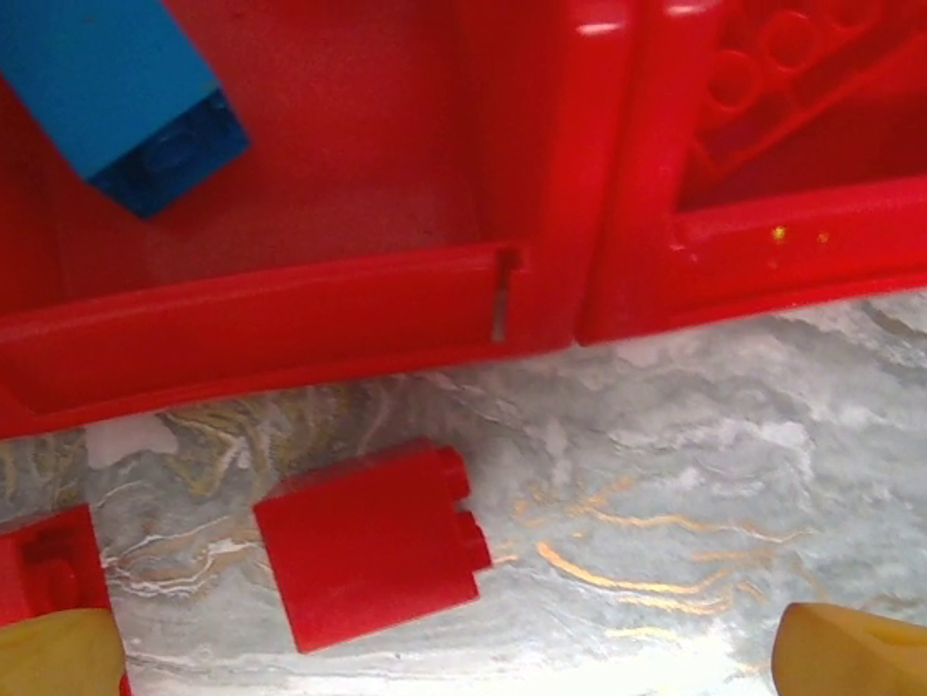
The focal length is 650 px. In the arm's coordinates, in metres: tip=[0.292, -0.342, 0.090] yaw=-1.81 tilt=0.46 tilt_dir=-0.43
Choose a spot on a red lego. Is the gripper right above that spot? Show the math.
Red lego: at (369, 545)
Spot straight below the gripper: (425, 571)
Gap right in the image ≈ -0.012 m
Gap up in the image ≈ 0.005 m
Image right, in the arm's axes = (cos(yaw), sin(yaw)) = (cos(-1.81), sin(-1.81)) = (-0.237, -0.972)
Image up, in the arm's axes = (-sin(yaw), cos(yaw)) = (0.972, -0.237)
Move = gap right · image right + gap up · image up = -0.012 · (-0.237, -0.972) + 0.005 · (0.972, -0.237) = (0.008, 0.010) m
Target = tip + move = (0.292, -0.342) + (0.008, 0.010) = (0.300, -0.332) m
Length of the move = √(0.008² + 0.010²) = 0.013 m
Lined up (within 0.02 m)? 0.013 < 0.02, so yes
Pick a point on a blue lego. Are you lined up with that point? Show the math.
Blue lego: at (112, 92)
Spot straight below the gripper: (425, 571)
Gap right in the image ≈ -0.058 m
Gap up in the image ≈ 0.092 m
Image right, in the arm's axes = (cos(yaw), sin(yaw)) = (cos(-1.81), sin(-1.81)) = (-0.237, -0.972)
Image up, in the arm's axes = (-sin(yaw), cos(yaw)) = (0.972, -0.237)
Move = gap right · image right + gap up · image up = -0.058 · (-0.237, -0.972) + 0.092 · (0.972, -0.237) = (0.103, 0.035) m
Target = tip + move = (0.292, -0.342) + (0.103, 0.035) = (0.395, -0.307) m
Length of the move = √(0.103² + 0.035²) = 0.109 m
Lined up (within 0.02 m)? 0.109 ≥ 0.02, so no
